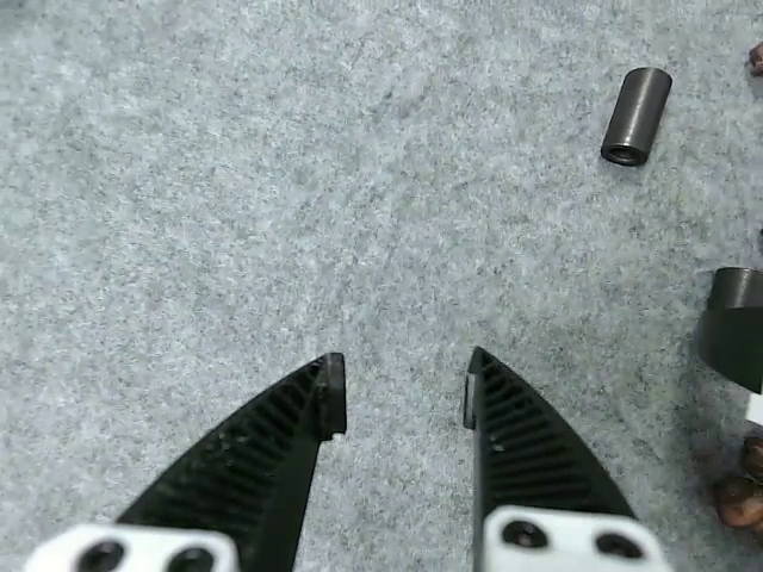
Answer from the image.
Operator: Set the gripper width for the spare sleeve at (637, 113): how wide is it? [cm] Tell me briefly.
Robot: Approximately 1.6 centimeters.
